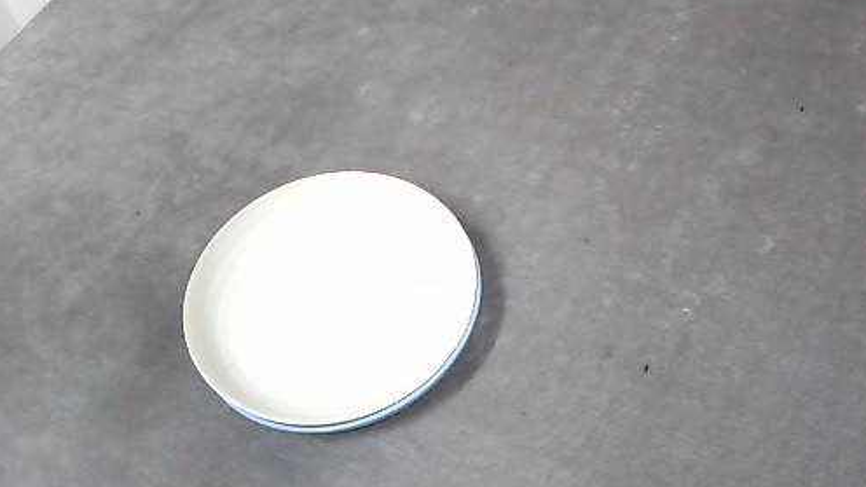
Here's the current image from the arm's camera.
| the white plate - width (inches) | 8.0 |
